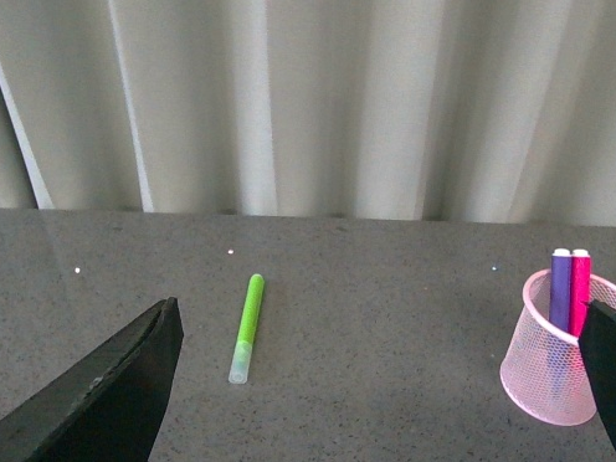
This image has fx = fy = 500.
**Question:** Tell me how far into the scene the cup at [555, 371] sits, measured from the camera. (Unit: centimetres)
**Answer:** 36.7 centimetres

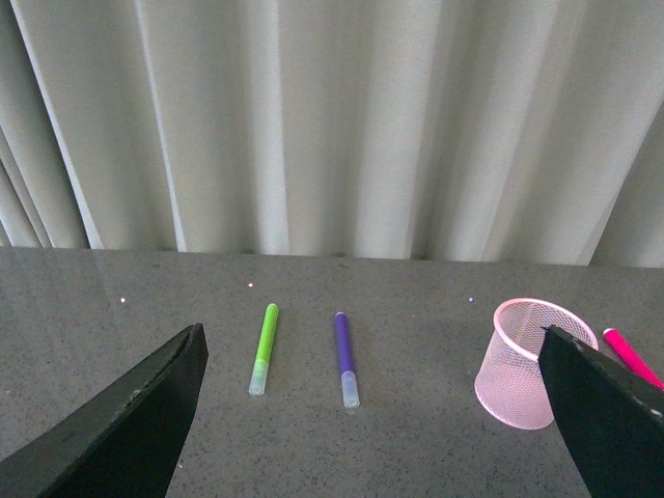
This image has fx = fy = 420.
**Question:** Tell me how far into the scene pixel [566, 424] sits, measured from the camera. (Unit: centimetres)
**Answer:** 9.0 centimetres

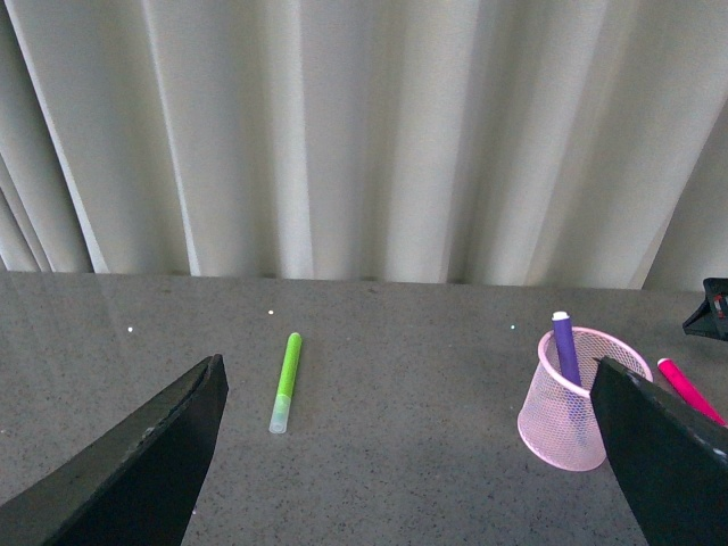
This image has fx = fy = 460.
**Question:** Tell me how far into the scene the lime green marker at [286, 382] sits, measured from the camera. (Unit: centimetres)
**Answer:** 46.1 centimetres

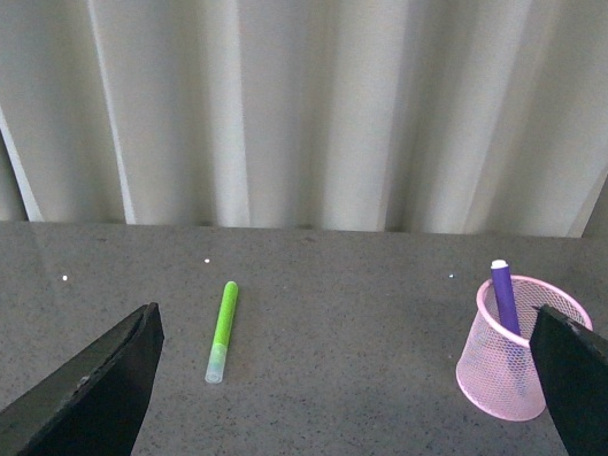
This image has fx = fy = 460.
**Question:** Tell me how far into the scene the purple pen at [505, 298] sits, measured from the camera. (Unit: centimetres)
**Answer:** 39.6 centimetres

